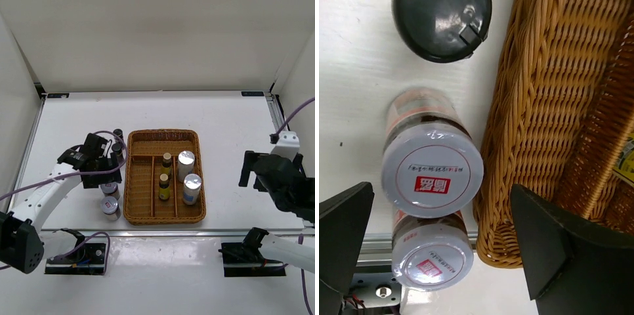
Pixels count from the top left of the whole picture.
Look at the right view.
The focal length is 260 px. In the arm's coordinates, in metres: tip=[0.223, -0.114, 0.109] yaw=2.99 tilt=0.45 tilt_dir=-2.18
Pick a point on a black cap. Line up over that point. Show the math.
Black cap: at (441, 23)
Spot straight below the gripper: (438, 185)
Offset right in the image ≈ 0.000 m
Offset up in the image ≈ 0.085 m
Image right, in the arm's axes = (cos(yaw), sin(yaw)) = (cos(2.99), sin(2.99)) = (-0.989, 0.151)
Image up, in the arm's axes = (-sin(yaw), cos(yaw)) = (-0.151, -0.989)
Move = offset right * image right + offset up * image up = 0.000 * (-0.989, 0.151) + 0.085 * (-0.151, -0.989) = (-0.013, -0.084) m
New position = tip + move = (0.223, -0.114) + (-0.013, -0.084) = (0.210, -0.198) m
Length of the move = sqrt((-0.013)^2 + (-0.084)^2) = 0.085 m
Already lined up (within 0.02 m)? 0.085 >= 0.02, so no
